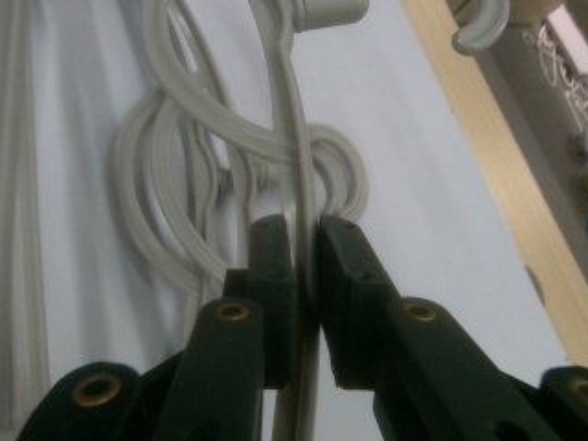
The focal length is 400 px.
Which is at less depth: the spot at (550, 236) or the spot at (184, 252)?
The spot at (184, 252) is nearer.
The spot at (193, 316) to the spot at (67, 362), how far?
Just about 5.6 cm.
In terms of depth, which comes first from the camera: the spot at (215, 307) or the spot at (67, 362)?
The closer one is the spot at (215, 307).
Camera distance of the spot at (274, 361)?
About 7.3 cm from the camera.
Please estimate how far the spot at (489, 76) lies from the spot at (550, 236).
approx 152.9 cm
